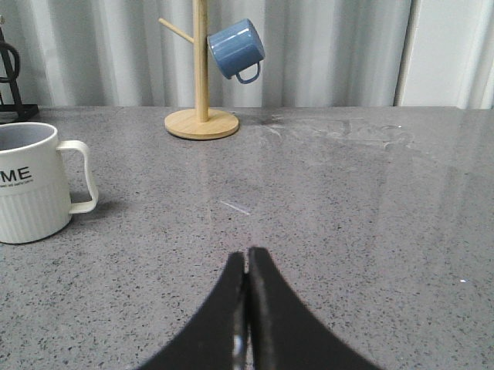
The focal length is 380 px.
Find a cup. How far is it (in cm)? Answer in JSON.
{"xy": [36, 208], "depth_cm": 34.5}
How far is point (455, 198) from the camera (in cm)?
43.4
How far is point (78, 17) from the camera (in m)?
0.712
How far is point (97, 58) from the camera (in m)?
0.755
